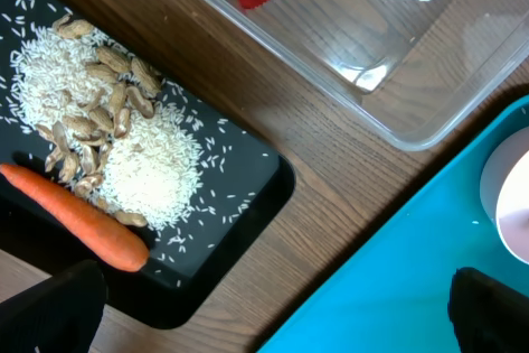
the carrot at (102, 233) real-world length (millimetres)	131
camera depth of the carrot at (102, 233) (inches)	11.5
